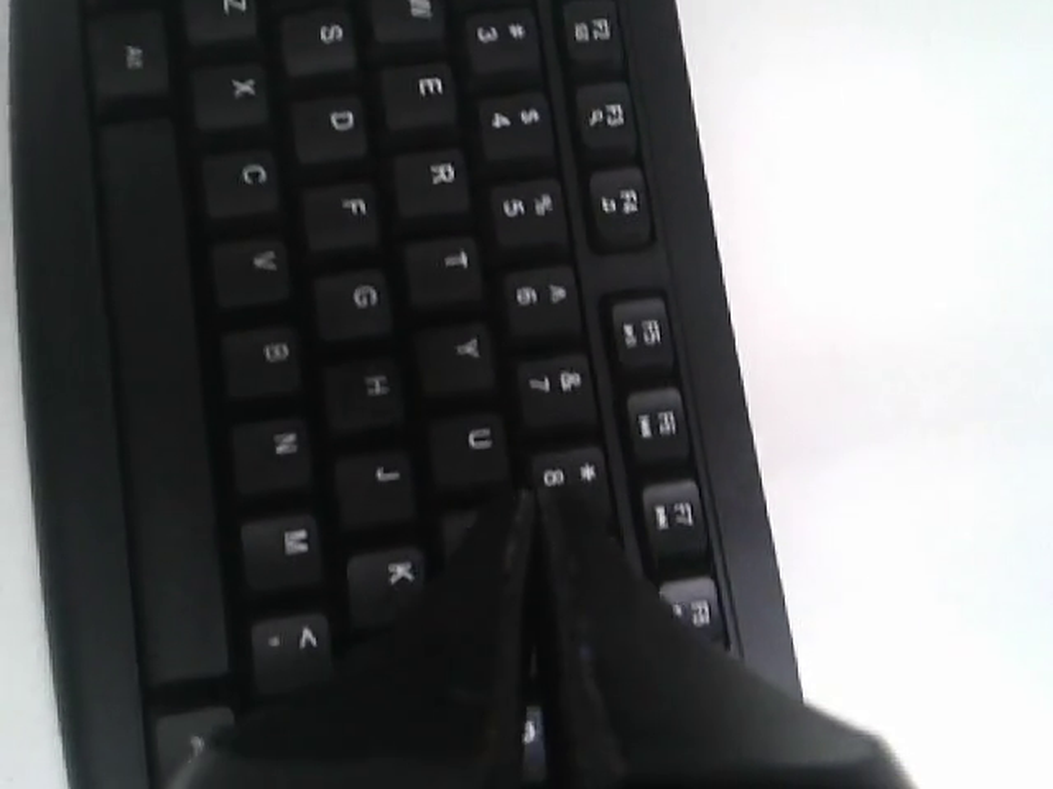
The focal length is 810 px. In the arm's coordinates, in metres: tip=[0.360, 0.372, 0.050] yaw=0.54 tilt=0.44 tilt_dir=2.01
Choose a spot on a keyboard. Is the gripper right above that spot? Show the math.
Keyboard: at (331, 296)
Spot straight below the gripper: (520, 551)
Offset right in the picture ≈ -0.038 m
Offset up in the picture ≈ 0.050 m
Picture right, in the arm's axes = (cos(yaw), sin(yaw)) = (cos(0.54), sin(0.54)) = (0.858, 0.514)
Picture up, in the arm's axes = (-sin(yaw), cos(yaw)) = (-0.514, 0.858)
Move = offset right × picture right + offset up × picture up = -0.038 × (0.858, 0.514) + 0.050 × (-0.514, 0.858) = (-0.058, 0.023) m
Target = tip + move = (0.360, 0.372) + (-0.058, 0.023) = (0.302, 0.395) m
Distance to move = √((-0.058)² + 0.023²) = 0.062 m
Lined up (within 0.02 m)? 0.062 ≥ 0.02, so no
